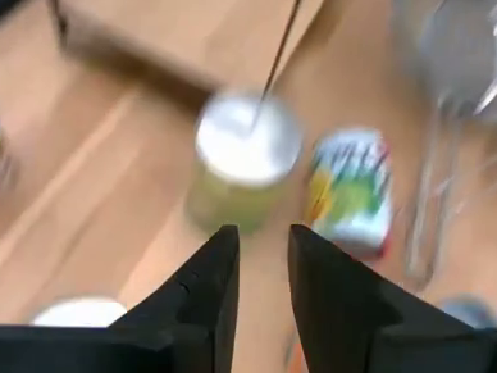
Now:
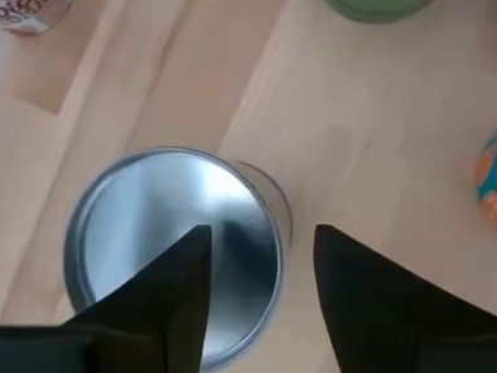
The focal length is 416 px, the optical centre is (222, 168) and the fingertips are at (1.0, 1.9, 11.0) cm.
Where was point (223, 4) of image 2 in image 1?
[121, 217]
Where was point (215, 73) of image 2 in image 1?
[109, 263]
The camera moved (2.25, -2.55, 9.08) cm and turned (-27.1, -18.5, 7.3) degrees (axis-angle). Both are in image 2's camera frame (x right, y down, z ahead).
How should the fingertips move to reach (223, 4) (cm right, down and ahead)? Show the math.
Match in image 1: (121, 217)
Lens distortion: small
With the camera's turn undone = (121, 217) rotated by (27.1, 18.5, -7.3) degrees = (252, 18)
Shift in x = 252 - 223 = 29 px
Pixels from centre = 252 - 222 = 30 px
Depth = (focal length × move right - pixels from centre × move ahead) / shift = (416 × 2.25 - 30 × 9.08) / 29 = (936 - 272.4) / 29 = 663.6 / 29 = 22.9 cm
Right of the camera = (x - centre x) × depth / focal length = (223 - 222) × 22.9 / 416 = 0.1 cm
Down from the camera = (y - centre y) × depth / focal length = (4 - 168) × 22.9 / 416 = -9.0 cm
From the fingertips = (right, down, depth) - fingertips = (0.1, -9.0, 22.9) - (1.0, 1.9, 11.0) = (-0.9, -10.9, 11.9) cm
Is that point where the fingertips would close? no
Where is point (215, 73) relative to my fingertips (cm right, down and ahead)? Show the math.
Match in image 1: (109, 263)
Lens distortion: small
With the camera's turn undone = (109, 263) rotated by (27.1, 18.5, -7.3) degrees = (248, 66)
Shift in x = 248 - 215 = 33 px
Pixels from centre = 248 - 222 = 26 px
Depth = (focal length × move right - pixels from centre × move ahead) / shift = (416 × 2.25 - 26 × 9.08) / 33 = (936 - 236.08) / 33 = 699.92 / 33 = 21.2 cm
Right of the camera = (x - centre x) × depth / focal length = (215 - 222) × 21.2 / 416 = -0.4 cm
Down from the camera = (y - centre y) × depth / focal length = (73 - 168) × 21.2 / 416 = -4.8 cm
From the fingertips = (right, down, depth) - fingertips = (-0.4, -4.8, 21.2) - (1.0, 1.9, 11.0) = (-1.4, -6.7, 10.2) cm
Is that point where the fingertips would close? no
